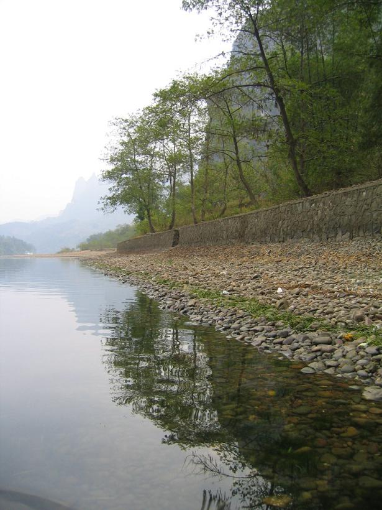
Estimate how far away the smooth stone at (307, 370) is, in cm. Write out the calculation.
Edge pixels: (300, 371), (315, 371)
Actual size ≈ 15.7 cm
Size in the image = 315 - 300 = 15 px
Focal length ≈ 420 px
Depth = focal length × actual size / size in the image = 420 × 15.7 / 15 = 439.6 cm
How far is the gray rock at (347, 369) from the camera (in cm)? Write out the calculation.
Edge pixels: (339, 369), (355, 368)
Actual size ≈ 15.3 cm
Size in the image = √((355 - 339)² + (369 - 368)²) = 16 px
Depth = focal length × actual size / size in the image = 420 × 15.3 / 16 = 401.6 cm
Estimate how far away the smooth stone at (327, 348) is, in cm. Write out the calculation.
Edge pixels: (319, 349), (335, 349)
Actual size ≈ 17.8 cm
Size in the image = 335 - 319 = 16 px
Depth = focal length × actual size / size in the image = 420 × 17.8 / 16 = 467.2 cm
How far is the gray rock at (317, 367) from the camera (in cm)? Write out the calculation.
Edge pixels: (309, 366), (324, 364)
Actual size ≈ 16.3 cm
Size in the image = √((324 - 309)² + (366 - 364)²) = 15 px
Depth = focal length × actual size / size in the image = 420 × 16.3 / 15 = 456.4 cm
